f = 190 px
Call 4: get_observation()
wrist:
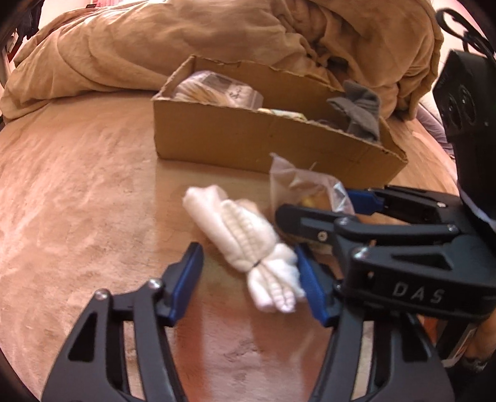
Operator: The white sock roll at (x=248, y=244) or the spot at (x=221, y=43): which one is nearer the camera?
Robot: white sock roll at (x=248, y=244)
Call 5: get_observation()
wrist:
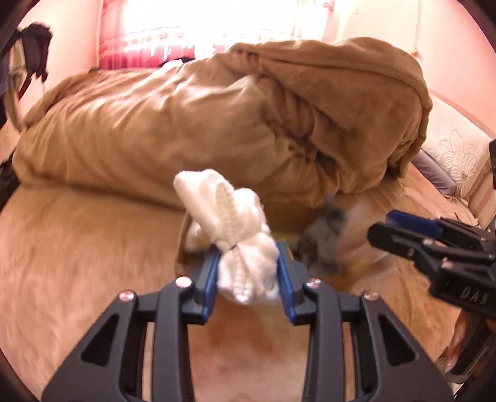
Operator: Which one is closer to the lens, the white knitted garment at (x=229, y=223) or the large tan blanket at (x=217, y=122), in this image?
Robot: white knitted garment
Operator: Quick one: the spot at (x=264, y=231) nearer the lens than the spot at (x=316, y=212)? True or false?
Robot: true
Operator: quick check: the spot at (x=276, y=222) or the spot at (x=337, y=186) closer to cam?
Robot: spot at (x=276, y=222)
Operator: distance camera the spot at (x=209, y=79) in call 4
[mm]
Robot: 162
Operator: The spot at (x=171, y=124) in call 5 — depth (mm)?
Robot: 284
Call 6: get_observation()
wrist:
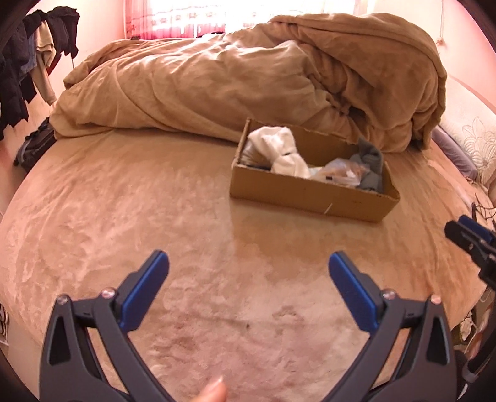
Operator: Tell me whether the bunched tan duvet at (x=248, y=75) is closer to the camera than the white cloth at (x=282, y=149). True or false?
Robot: false
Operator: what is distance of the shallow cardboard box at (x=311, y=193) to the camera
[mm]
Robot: 240
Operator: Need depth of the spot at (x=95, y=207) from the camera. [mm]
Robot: 236
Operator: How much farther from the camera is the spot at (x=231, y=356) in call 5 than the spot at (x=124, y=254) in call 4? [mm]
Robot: 61
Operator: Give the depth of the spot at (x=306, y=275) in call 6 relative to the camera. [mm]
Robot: 209
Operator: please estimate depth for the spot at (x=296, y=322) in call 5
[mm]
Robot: 70
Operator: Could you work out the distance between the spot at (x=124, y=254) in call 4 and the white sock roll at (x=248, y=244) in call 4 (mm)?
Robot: 87
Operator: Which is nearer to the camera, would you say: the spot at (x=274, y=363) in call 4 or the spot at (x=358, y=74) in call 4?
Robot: spot at (x=274, y=363) in call 4
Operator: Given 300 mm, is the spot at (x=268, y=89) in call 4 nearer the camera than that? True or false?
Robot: true
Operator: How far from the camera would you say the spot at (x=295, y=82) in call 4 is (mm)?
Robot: 203
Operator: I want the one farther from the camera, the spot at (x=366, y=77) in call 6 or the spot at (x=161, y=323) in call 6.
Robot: spot at (x=366, y=77) in call 6
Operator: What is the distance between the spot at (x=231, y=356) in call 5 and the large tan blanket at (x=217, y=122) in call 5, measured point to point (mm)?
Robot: 315
